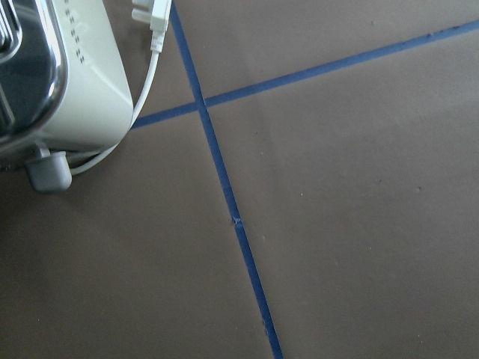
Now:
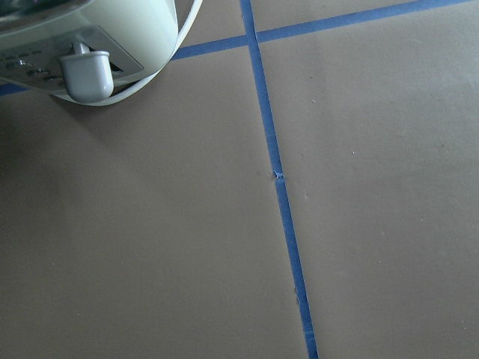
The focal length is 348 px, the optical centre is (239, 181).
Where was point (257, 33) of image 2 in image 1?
[205, 99]
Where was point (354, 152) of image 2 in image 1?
[302, 195]
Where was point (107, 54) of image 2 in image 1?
[64, 153]
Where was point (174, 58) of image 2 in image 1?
[133, 127]
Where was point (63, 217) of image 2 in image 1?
[45, 278]
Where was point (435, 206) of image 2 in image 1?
[380, 234]
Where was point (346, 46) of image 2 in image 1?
[285, 103]
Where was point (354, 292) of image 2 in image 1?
[316, 320]
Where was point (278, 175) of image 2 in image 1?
[237, 220]
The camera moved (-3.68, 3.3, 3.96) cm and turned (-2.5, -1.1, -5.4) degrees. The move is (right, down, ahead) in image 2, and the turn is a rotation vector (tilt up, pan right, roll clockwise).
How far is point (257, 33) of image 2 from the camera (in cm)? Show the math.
In image 1: (205, 99)
Lens distortion: small
Without the rotation = (205, 99) rotated by (2.5, 1.1, 5.4) degrees = (220, 80)
Disparity in y = 80 - 33 = 47 px
Pixels from centre = 80 - 181 = -101 px
Depth = (focal length * move down - pixels from centre * move ahead) / disparity = (348 * 3.3 - (-101) * 3.96) / 47 = (1148.4 - (-399.96)) / 47 = 1548.36 / 47 = 32.9 cm
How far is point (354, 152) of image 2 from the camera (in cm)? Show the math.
In image 1: (302, 195)
Lens distortion: small
Without the rotation = (302, 195) rotated by (2.5, 1.1, 5.4) degrees = (308, 186)
Disparity in x = 308 - 354 = -46 px
Pixels from centre = 308 - 239 = 69 px
Depth = (focal length * move right - pixels from centre * move ahead) / disparity = (348 * (-3.68) - 69 * 3.96) / (-46) = (-1280.64 - 273.24) / (-46) = -1553.88 / (-46) = 33.8 cm
